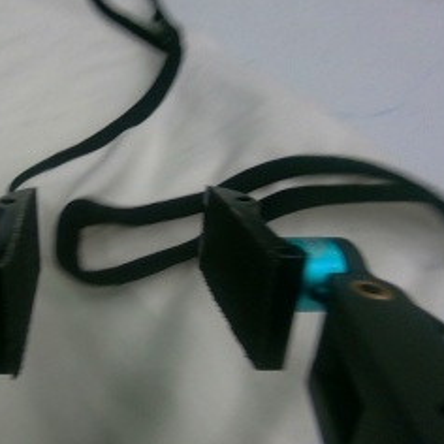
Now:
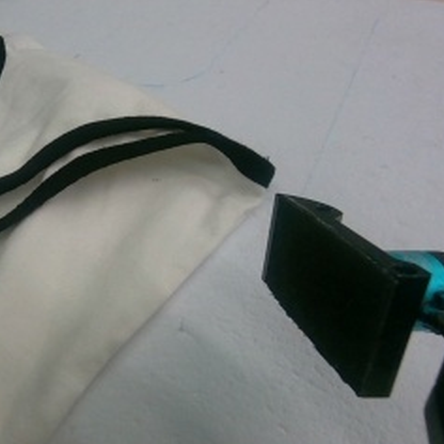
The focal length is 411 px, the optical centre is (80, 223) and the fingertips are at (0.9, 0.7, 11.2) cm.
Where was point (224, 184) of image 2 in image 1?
[436, 255]
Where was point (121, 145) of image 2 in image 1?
[328, 186]
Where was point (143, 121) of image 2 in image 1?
[355, 164]
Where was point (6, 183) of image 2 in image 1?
[200, 203]
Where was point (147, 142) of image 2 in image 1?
[357, 188]
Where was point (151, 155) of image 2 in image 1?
[361, 204]
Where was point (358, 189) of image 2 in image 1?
out of view
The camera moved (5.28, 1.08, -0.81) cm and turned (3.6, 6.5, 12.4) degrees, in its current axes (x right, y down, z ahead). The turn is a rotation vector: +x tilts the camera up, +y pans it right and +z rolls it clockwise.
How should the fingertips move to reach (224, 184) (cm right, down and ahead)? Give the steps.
Same point in image 1: (436, 255)
Lens distortion: small
Without the rotation = (436, 255) rotated by (-3.6, -6.5, -12.4) degrees = (363, 211)
Disparity in x = 363 - 224 = 139 px
Pixels from centre = 363 - 80 = 283 px
Depth = (focal length * move right - pixels from centre * move ahead) / disparity = (411 * 5.28 - 283 * (-0.81)) / 139 = (2170.08 - (-229.23)) / 139 = 2399.31 / 139 = 17.3 cm
Right of the camera = (x - centre x) * depth / focal length = (224 - 80) * 17.3 / 411 = 6.1 cm
Down from the camera = (y - centre y) * depth / focal length = (184 - 223) * 17.3 / 411 = -1.6 cm
Offset = (right, down, depth) - fingertips = (6.1, -1.6, 17.3) - (0.9, 0.7, 11.2) = (5.2, -2.3, 6.1) cm
Between the fingers? no
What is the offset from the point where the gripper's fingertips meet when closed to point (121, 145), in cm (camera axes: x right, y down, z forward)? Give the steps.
Same point in image 1: (328, 186)
Lens distortion: small
Without the rotation = (328, 186) rotated by (-3.6, -6.5, -12.4) degrees = (257, 169)
Disparity in x = 257 - 121 = 136 px
Pixels from centre = 257 - 80 = 177 px
Depth = (focal length * move right - pixels from centre * move ahead) / disparity = (411 * 5.28 - 177 * (-0.81)) / 136 = (2170.08 - (-143.37)) / 136 = 2313.45 / 136 = 17.0 cm
Right of the camera = (x - centre x) * depth / focal length = (121 - 80) * 17.0 / 411 = 1.7 cm
Down from the camera = (y - centre y) * depth / focal length = (145 - 223) * 17.0 / 411 = -3.2 cm
Offset = (right, down, depth) - fingertips = (1.7, -3.2, 17.0) - (0.9, 0.7, 11.2) = (0.8, -3.9, 5.8) cm
Between the fingers? no
